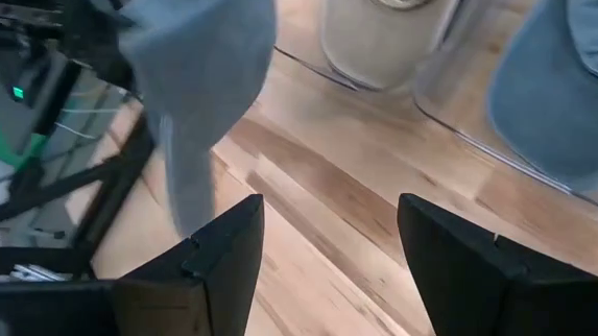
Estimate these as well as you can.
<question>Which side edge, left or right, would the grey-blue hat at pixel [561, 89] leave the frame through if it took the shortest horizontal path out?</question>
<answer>right</answer>
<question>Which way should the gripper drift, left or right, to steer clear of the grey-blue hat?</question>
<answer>left</answer>
